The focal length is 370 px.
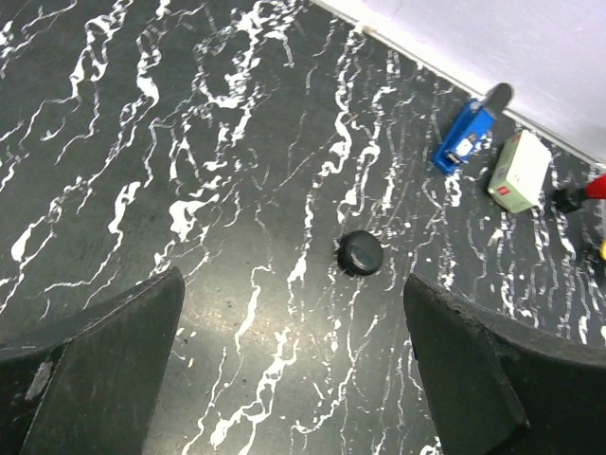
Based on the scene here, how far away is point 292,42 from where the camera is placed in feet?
1.509

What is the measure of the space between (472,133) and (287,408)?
1.290 ft

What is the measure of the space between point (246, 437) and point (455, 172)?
0.409 m

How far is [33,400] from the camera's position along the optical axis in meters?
0.065

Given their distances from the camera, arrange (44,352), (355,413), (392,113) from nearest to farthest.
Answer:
(44,352), (355,413), (392,113)

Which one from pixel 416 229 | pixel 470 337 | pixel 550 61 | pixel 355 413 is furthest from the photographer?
pixel 550 61

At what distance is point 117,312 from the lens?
0.310 feet

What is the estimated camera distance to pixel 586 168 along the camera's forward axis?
0.619 metres

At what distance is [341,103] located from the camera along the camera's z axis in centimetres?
46.2

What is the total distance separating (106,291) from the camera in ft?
1.026

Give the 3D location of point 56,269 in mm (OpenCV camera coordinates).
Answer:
(-198, 33, 304)

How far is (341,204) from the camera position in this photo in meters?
0.421

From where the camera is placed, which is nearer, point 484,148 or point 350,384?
point 350,384

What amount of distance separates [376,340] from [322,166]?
0.200 meters

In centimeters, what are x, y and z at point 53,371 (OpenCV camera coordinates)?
(-4.6, 2.7, 6.9)

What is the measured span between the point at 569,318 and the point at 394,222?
11.83 inches

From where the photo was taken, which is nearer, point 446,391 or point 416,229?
point 446,391

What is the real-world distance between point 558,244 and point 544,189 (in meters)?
0.087

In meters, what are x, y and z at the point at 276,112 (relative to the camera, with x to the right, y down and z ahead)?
(-0.022, -0.134, 0.423)

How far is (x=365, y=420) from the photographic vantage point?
36.4cm

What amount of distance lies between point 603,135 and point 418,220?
17.00 inches

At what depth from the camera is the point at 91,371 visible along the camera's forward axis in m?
0.082

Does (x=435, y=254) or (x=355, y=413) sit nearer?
(x=355, y=413)
